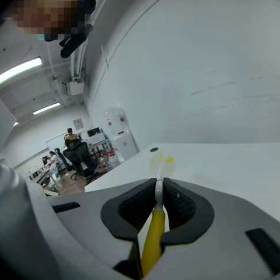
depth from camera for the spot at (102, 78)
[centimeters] 164
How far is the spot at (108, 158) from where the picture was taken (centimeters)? 227
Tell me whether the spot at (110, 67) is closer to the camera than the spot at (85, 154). Yes
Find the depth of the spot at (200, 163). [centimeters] 30
